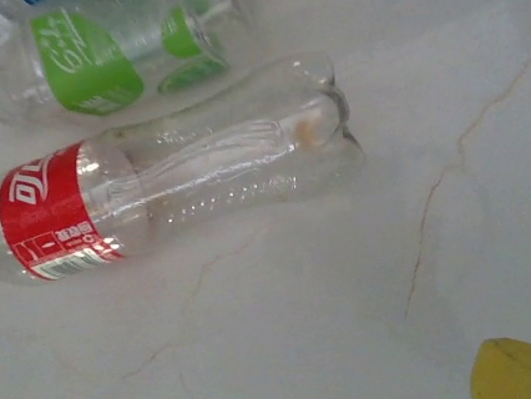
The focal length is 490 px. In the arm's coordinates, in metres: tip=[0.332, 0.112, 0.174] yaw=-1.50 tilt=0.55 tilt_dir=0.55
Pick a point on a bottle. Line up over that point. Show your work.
Bottle: at (271, 140)
Where the gripper would land: (315, 256)
Gap right in the picture ≈ -0.013 m
Gap up in the picture ≈ 0.054 m
Picture right, in the arm's axes = (cos(yaw), sin(yaw)) = (cos(-1.50), sin(-1.50)) = (0.071, -0.997)
Picture up, in the arm's axes = (-sin(yaw), cos(yaw)) = (0.997, 0.071)
Move = gap right × picture right + gap up × picture up = -0.013 × (0.071, -0.997) + 0.054 × (0.997, 0.071) = (0.053, 0.017) m
Goal = tip + move = (0.332, 0.112) + (0.053, 0.017) = (0.385, 0.129) m
Distance to move = √(0.053² + 0.017²) = 0.056 m
Lined up before the move (within 0.02 m)? 0.056 ≥ 0.02, so no
